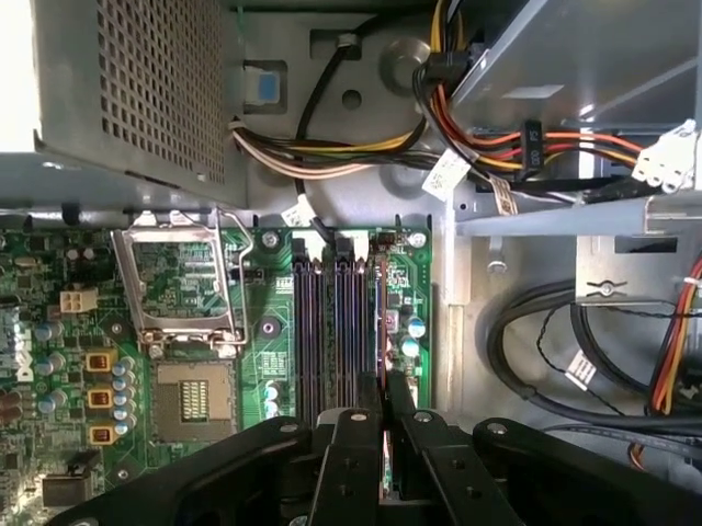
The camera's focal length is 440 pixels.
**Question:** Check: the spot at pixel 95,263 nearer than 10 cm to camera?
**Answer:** No

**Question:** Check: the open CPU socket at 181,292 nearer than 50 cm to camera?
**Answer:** Yes

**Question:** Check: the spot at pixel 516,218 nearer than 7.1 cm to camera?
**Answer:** No

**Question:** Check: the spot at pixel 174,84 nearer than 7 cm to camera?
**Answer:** No

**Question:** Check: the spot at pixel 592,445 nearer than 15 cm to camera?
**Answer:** No

